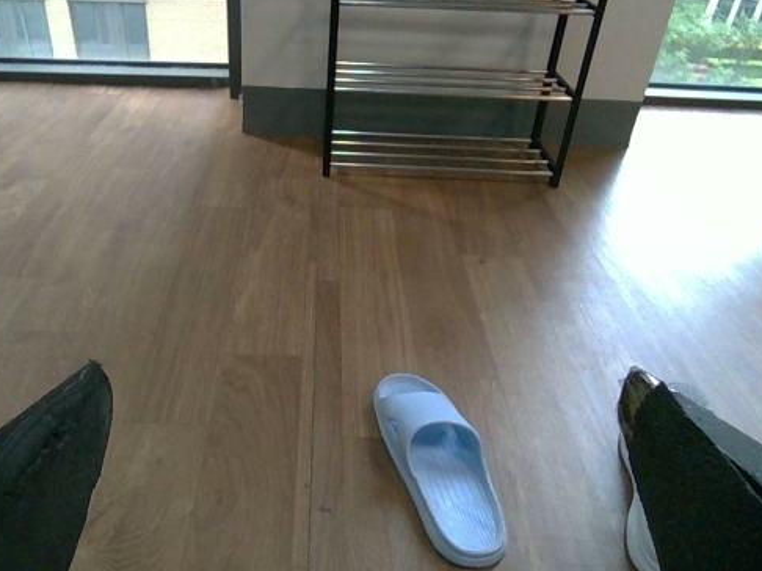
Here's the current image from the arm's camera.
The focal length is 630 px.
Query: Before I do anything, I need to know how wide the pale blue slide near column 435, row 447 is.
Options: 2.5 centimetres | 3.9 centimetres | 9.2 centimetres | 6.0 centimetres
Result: 9.2 centimetres
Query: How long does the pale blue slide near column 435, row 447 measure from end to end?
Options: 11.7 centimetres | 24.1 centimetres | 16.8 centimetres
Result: 24.1 centimetres
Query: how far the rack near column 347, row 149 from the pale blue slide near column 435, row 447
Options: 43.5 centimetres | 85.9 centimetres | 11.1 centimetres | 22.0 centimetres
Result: 85.9 centimetres
